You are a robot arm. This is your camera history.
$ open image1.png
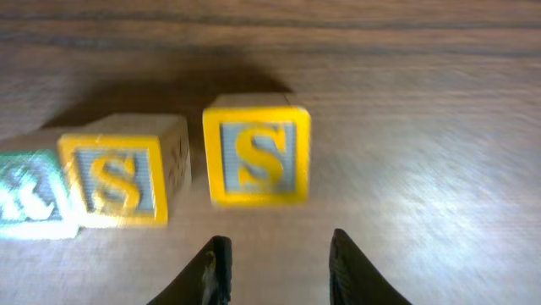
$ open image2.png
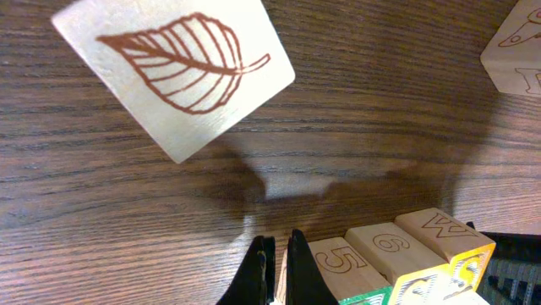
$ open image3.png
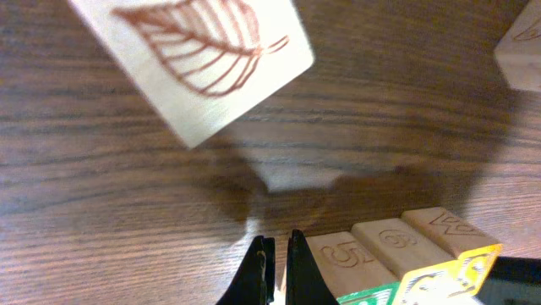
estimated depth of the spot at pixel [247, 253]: 8.2 cm
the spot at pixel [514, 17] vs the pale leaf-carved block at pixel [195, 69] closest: The pale leaf-carved block at pixel [195, 69]
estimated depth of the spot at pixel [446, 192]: 14.6 cm
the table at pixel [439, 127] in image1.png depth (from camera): 11.1 cm
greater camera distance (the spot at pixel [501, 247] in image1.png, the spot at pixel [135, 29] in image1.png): The spot at pixel [501, 247] in image1.png
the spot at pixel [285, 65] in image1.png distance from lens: 10.3 cm
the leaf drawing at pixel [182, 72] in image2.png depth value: 4.9 cm
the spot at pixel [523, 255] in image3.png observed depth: 22.1 cm
